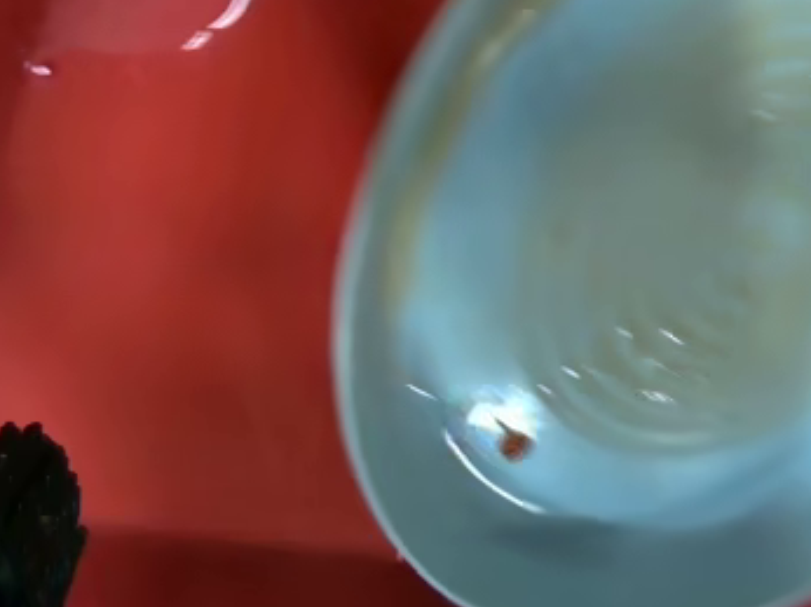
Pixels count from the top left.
### In a right-to-left scan of the image, is the tray at pixel (120, 254) met before or after the midpoint?
after

### For someone standing in front of the camera and facing it, is the tray at pixel (120, 254) to their right or left?
right

